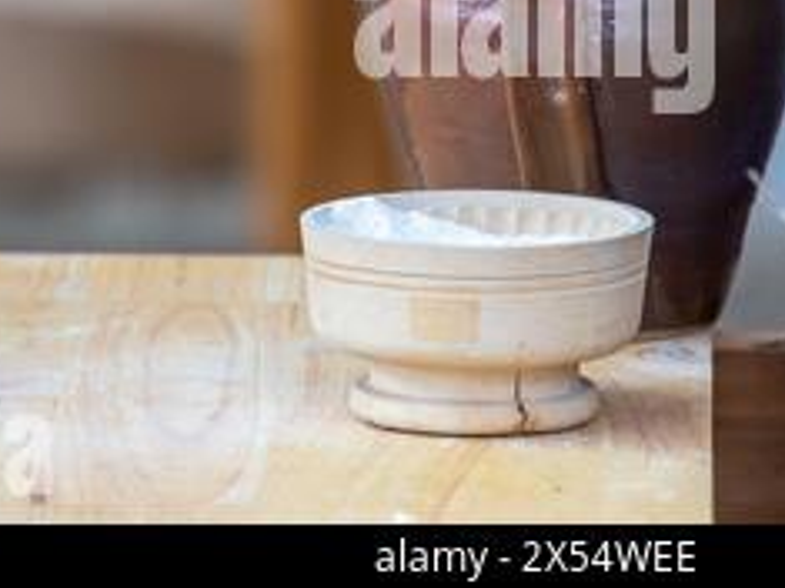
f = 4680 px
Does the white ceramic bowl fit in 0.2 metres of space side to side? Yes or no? yes
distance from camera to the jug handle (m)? 1.72 metres
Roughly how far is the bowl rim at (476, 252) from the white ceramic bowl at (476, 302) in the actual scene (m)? 0.02 metres
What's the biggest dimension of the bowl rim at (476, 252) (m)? 0.12 metres
